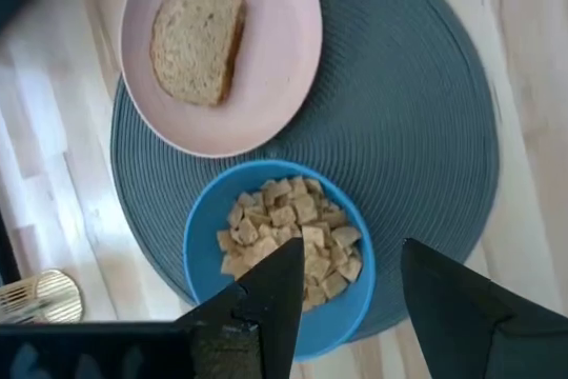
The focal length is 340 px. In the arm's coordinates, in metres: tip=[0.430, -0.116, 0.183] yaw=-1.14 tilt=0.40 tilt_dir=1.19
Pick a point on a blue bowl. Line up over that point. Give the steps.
Blue bowl: pixel (329, 324)
Where the gripper would land: (396, 201)
Offset right in the picture ≈ -0.046 m
Offset up in the picture ≈ -0.093 m
Picture right, in the arm's axes = (cos(yaw), sin(yaw)) = (cos(-1.14), sin(-1.14)) = (0.418, -0.909)
Picture up, in the arm's axes = (-sin(yaw), cos(yaw)) = (0.909, 0.418)
Move = offset right * picture right + offset up * picture up = -0.046 * (0.418, -0.909) + (-0.093) * (0.909, 0.418) = (-0.104, 0.003) m
Goal = tip + move = (0.430, -0.116) + (-0.104, 0.003) = (0.326, -0.113) m
Length of the move = sqrt((-0.104)^2 + 0.003^2) = 0.104 m
Lined up before moving (within 0.02 m)? 0.104 >= 0.02, so no
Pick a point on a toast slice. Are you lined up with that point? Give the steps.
Toast slice: pixel (198, 25)
Where the gripper would land: (396, 201)
Offset right in the picture ≈ -0.167 m
Offset up in the picture ≈ 0.153 m
Picture right, in the arm's axes = (cos(yaw), sin(yaw)) = (cos(-1.14), sin(-1.14)) = (0.418, -0.909)
Picture up, in the arm's axes = (-sin(yaw), cos(yaw)) = (0.909, 0.418)
Move = offset right * picture right + offset up * picture up = -0.167 * (0.418, -0.909) + 0.153 * (0.909, 0.418) = (0.069, 0.216) m
Goal = tip + move = (0.430, -0.116) + (0.069, 0.216) = (0.499, 0.100) m
Length of the move = sqrt(0.069^2 + 0.216^2) = 0.227 m
Lined up (within 0.02 m)? 0.227 >= 0.02, so no
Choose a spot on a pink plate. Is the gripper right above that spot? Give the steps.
Pink plate: pixel (221, 131)
Where the gripper would land: (396, 201)
Offset right in the picture ≈ -0.156 m
Offset up in the picture ≈ 0.063 m
Picture right, in the arm's axes = (cos(yaw), sin(yaw)) = (cos(-1.14), sin(-1.14)) = (0.418, -0.909)
Picture up, in the arm's axes = (-sin(yaw), cos(yaw)) = (0.909, 0.418)
Move = offset right * picture right + offset up * picture up = -0.156 * (0.418, -0.909) + 0.063 * (0.909, 0.418) = (-0.008, 0.168) m
Goal = tip + move = (0.430, -0.116) + (-0.008, 0.168) = (0.422, 0.052) m
Length of the move = sqrt((-0.008)^2 + 0.168^2) = 0.168 m
Lined up (within 0.02 m)? 0.168 >= 0.02, so no
